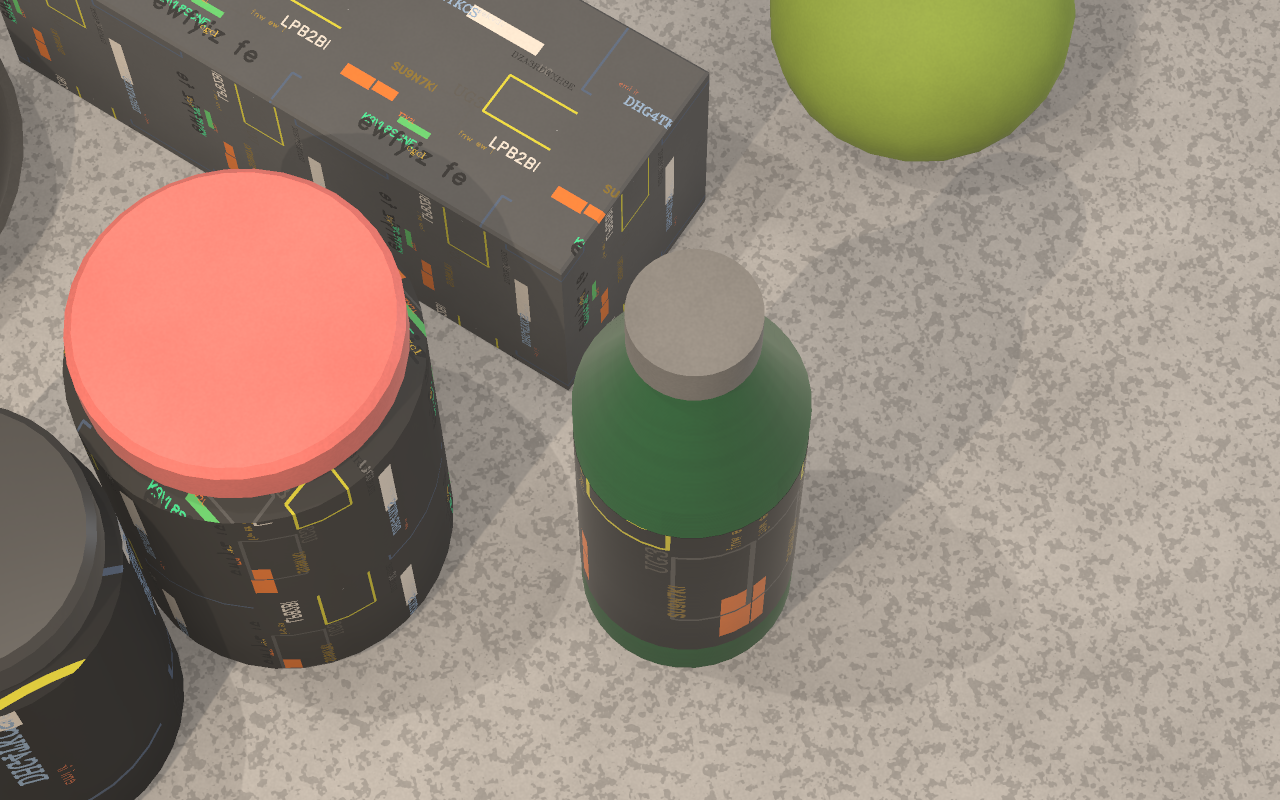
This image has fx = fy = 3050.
In camera coordinates, the bottle @ column 690, row 463 has a depth of 67.5 cm.
The jar @ column 262, row 415 is at a depth of 67.4 cm.
The spot at column 909, row 538 appears at a camera distance of 80.0 cm.
From where the picture was taken, the spot at column 919, row 615 is about 79.2 cm away.
